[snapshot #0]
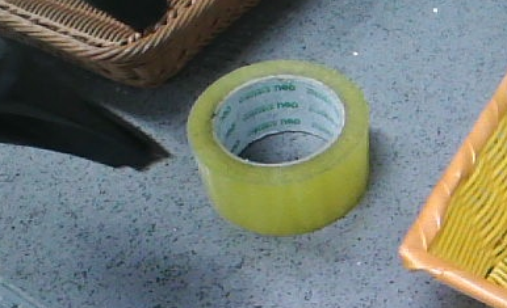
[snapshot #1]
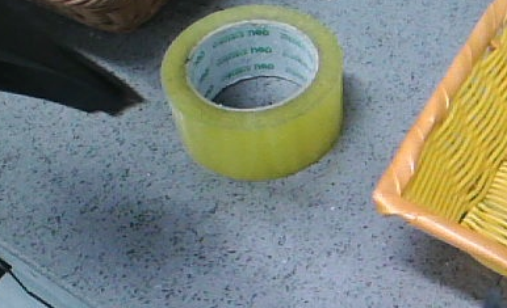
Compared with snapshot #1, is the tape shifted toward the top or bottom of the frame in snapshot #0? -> bottom
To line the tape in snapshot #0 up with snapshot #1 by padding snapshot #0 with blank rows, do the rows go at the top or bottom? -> bottom
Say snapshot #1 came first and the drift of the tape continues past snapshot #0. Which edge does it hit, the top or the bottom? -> the bottom
